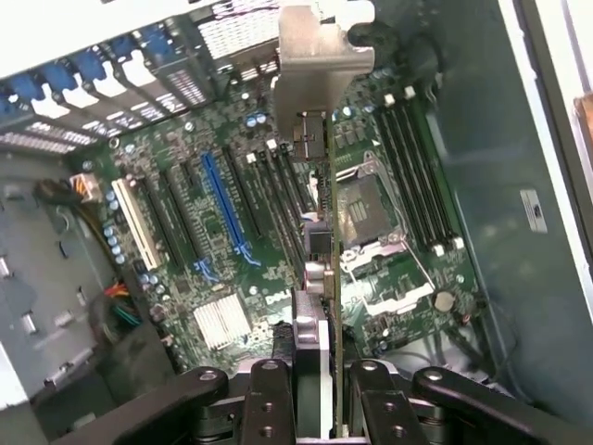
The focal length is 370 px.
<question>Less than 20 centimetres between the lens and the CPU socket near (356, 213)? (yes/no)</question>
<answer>no</answer>
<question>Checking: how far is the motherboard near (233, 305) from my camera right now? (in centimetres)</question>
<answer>roughly 34.3 centimetres</answer>
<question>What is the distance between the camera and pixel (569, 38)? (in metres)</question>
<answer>roughly 0.375 metres</answer>
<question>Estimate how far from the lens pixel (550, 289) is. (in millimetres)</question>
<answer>roughly 249 millimetres</answer>
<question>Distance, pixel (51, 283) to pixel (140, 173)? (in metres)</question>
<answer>roughly 0.123 metres</answer>
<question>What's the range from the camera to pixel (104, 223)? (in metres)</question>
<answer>roughly 0.340 metres</answer>
